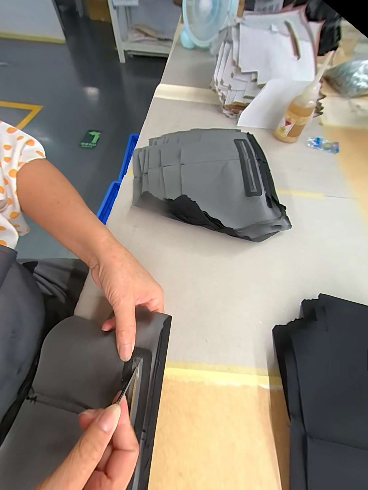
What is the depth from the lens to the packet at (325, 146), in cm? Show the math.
Opposite edges: (307, 140), (339, 148)
Actual size across the line of sight ≈ 9.5 cm
Size in the image = √((339 - 307)² + (148 - 140)²) = 33 px
Focal length ≈ 180 px
Depth = focal length × actual size / size in the image = 180 × 9.5 / 33 = 51.8 cm
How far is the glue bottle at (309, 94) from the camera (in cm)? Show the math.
Opposite edges: (333, 52), (277, 139)
Actual size across the line of sight ≈ 26.7 cm
Size in the image = √((333 - 277)² + (139 - 52)²) = 103 px
Depth = focal length × actual size / size in the image = 180 × 26.7 / 103 = 46.7 cm
